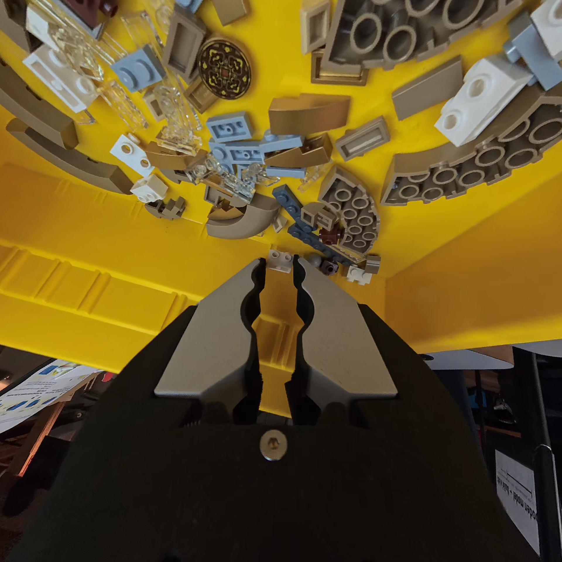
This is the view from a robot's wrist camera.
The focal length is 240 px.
Based on this photo, what's the distance between the tan arch at pixel x=240, y=223 and the yellow bin at pixel x=91, y=273? Measure in centimetres. Leave out the unit. Answer: 9.4
From the camera, how far is the spot at pixel x=500, y=134? Measure in centimetres. Leave out the unit. Answer: 6.4
Find the depth of the yellow bin at pixel x=91, y=273. Measure in centimetres. Leave out the unit. Answer: 13.9
Could you estimate how far the round patterned tile at pixel x=224, y=68 is from the camera? Measure in centimetres. Leave out the unit. Answer: 6.9
Pick the farther one: the small white two-stud brick at pixel x=279, y=260 or the spot at pixel x=559, y=189. Answer: small white two-stud brick at pixel x=279, y=260
What's the depth to the tan arch at pixel x=240, y=223? Measure in centimetres. Leave out the unit. Answer: 12.9
Based on this photo, what's the distance between the small white two-stud brick at pixel x=279, y=260 and the tan quarter-round plate at pixel x=352, y=212? Measure in centimetres. Leave out the unit. Answer: 5.6
Is the spot at pixel x=0, y=363 less than 210 centimeters from the camera? Yes or no? Answer: No
